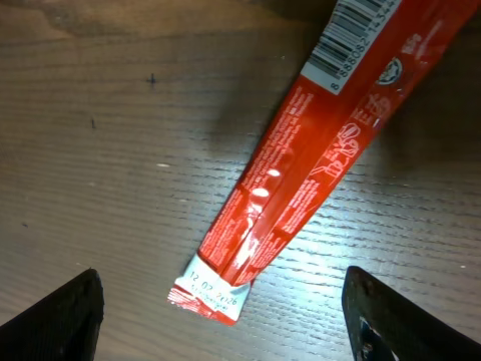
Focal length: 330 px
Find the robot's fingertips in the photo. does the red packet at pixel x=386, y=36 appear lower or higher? higher
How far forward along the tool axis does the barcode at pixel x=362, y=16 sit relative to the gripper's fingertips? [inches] approximately 1.1 in
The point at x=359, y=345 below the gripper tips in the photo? yes
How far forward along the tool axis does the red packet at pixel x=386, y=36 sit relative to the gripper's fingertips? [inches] approximately 1.0 in
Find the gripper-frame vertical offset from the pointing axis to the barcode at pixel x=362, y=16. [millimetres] 75 mm up
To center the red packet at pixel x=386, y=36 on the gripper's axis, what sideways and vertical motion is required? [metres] 0.046 m right / 0.070 m up
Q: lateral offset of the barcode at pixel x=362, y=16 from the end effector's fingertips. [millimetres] 40 mm right
